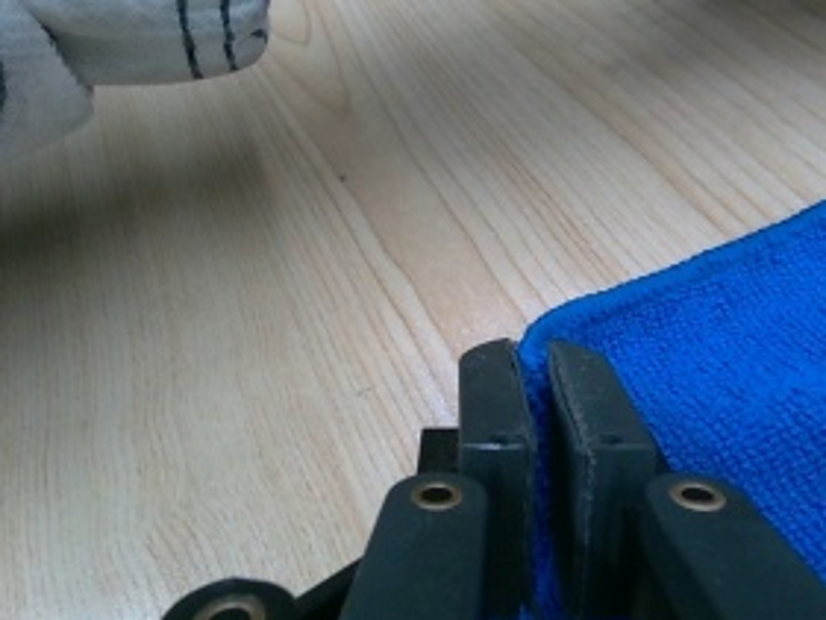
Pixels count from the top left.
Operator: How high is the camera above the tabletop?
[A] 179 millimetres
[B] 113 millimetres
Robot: [B]
